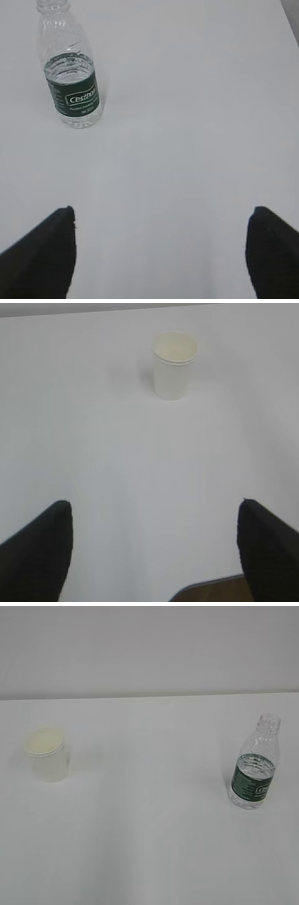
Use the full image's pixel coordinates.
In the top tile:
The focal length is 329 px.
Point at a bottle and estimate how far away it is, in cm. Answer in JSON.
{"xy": [71, 68], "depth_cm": 37.0}
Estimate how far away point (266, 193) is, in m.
0.379
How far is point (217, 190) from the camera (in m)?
0.381
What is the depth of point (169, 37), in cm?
56.6
